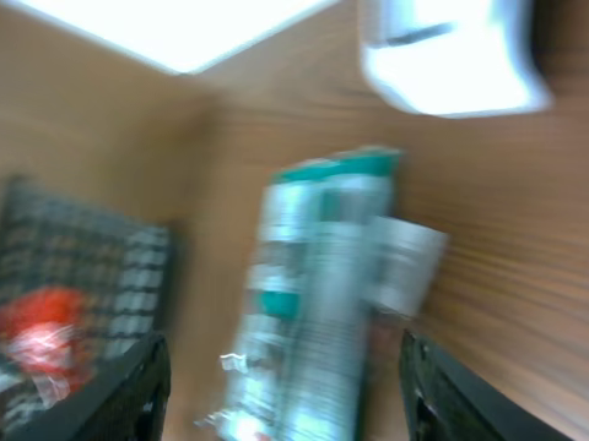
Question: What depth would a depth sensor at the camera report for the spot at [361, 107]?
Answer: 39.0 centimeters

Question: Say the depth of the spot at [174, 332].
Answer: 63.6 centimeters

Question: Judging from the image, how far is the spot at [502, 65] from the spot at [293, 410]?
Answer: 27.7 centimeters

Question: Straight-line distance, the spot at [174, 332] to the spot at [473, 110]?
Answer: 54.3 centimeters

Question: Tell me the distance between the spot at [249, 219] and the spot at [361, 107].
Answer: 21.1 centimeters

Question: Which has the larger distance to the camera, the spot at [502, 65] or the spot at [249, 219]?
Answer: The spot at [249, 219]

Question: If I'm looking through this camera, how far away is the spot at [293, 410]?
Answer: 31.2 centimeters

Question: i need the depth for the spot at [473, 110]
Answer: 27.9 centimeters

